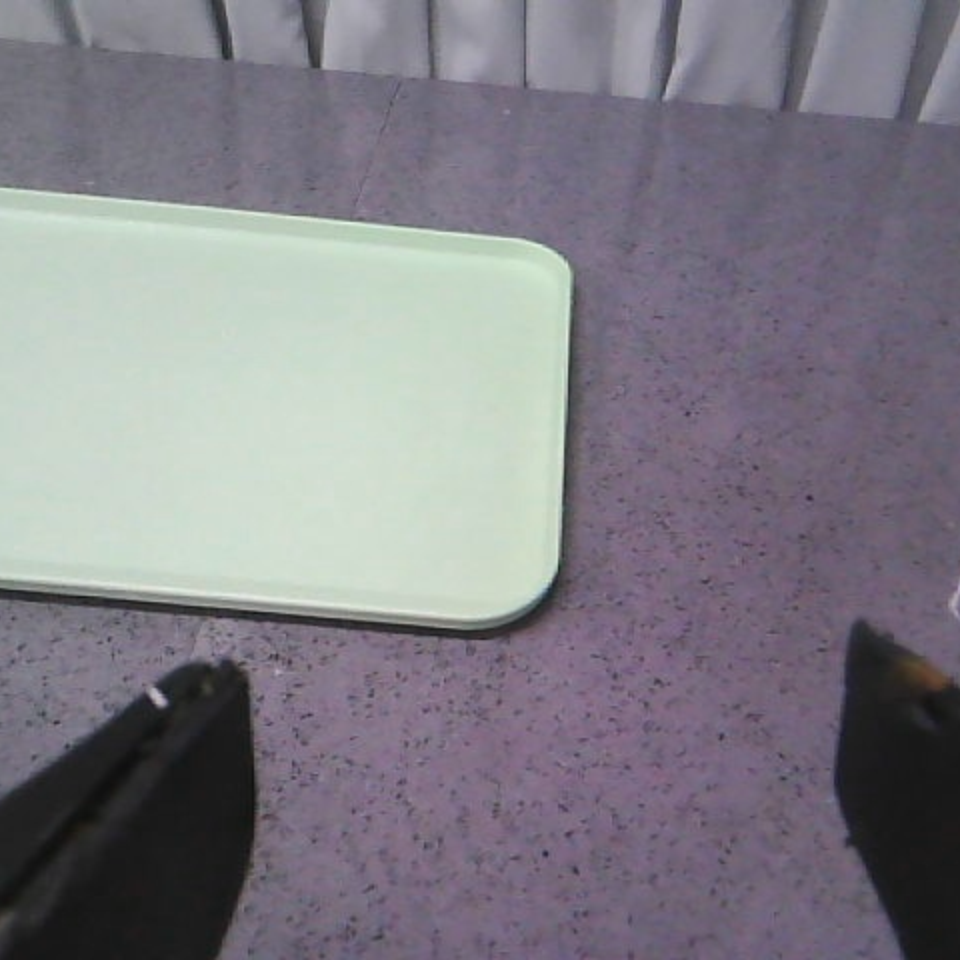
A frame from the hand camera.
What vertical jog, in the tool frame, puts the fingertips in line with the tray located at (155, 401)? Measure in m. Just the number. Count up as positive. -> -0.059
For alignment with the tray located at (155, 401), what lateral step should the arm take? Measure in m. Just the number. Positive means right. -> -0.166
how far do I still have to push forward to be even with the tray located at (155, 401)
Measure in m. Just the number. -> 0.316
